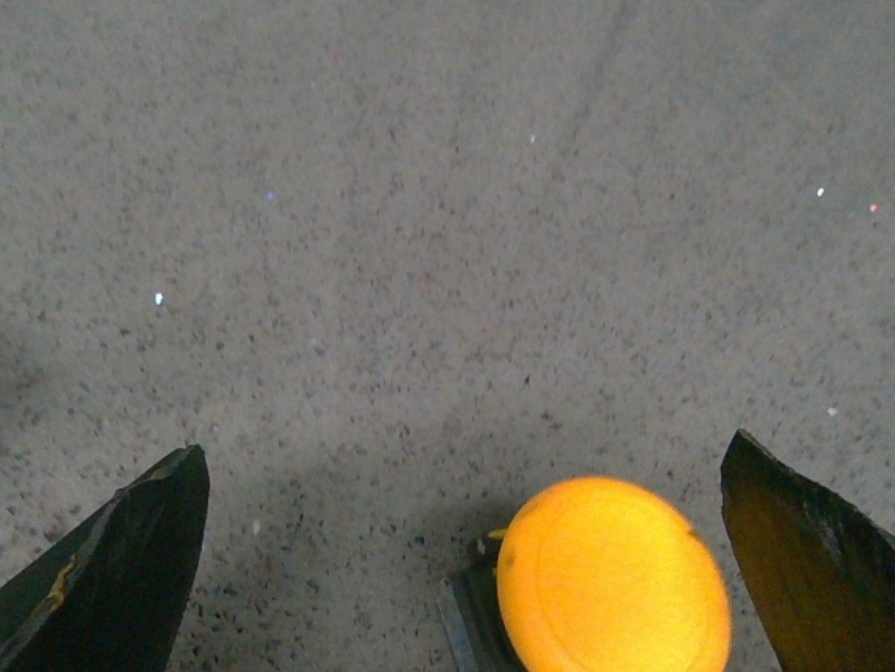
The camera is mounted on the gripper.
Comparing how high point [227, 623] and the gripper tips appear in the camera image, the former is lower.
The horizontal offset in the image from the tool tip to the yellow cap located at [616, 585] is 0.028m right.
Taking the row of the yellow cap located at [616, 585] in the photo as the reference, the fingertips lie above it.
